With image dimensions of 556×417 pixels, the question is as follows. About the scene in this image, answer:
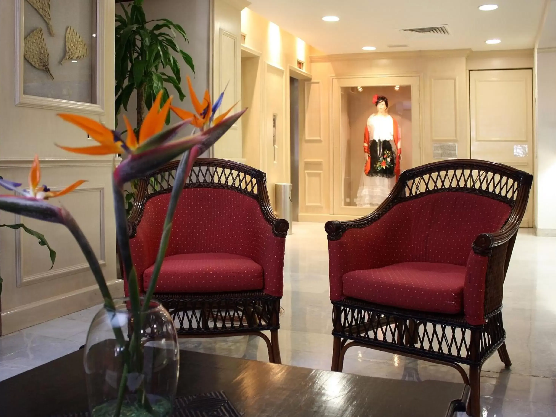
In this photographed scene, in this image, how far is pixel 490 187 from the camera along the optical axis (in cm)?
840

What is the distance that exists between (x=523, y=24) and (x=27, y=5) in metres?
5.57

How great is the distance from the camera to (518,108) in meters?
8.36

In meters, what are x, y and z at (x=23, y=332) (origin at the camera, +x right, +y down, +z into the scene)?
(-1.35, 0.66, 3.08)

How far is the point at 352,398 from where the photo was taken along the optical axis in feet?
3.98

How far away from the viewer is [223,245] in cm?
278

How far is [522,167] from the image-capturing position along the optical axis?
329 inches

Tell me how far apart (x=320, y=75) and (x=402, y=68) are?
123 centimetres

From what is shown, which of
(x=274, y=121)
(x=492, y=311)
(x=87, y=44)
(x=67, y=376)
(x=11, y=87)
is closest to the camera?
(x=67, y=376)

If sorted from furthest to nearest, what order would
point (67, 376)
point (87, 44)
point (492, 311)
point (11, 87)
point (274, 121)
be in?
point (274, 121)
point (87, 44)
point (11, 87)
point (492, 311)
point (67, 376)

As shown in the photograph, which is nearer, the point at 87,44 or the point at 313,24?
the point at 87,44

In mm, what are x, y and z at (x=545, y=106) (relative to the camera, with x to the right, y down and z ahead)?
(3402, -1304, 7381)

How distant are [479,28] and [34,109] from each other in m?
5.46

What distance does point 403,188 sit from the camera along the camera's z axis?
8.75 feet

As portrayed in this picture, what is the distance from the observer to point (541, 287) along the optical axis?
4.25 metres

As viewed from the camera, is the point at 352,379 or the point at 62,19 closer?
the point at 352,379

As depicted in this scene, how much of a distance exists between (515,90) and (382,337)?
21.6 feet

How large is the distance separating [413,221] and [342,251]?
475mm

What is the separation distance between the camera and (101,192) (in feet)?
12.2

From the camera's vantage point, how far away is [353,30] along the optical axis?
6943mm

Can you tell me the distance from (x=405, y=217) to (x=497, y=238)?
61cm

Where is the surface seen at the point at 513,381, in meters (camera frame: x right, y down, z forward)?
(0.96, 0.71, 2.36)

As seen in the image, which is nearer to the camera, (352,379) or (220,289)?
(352,379)
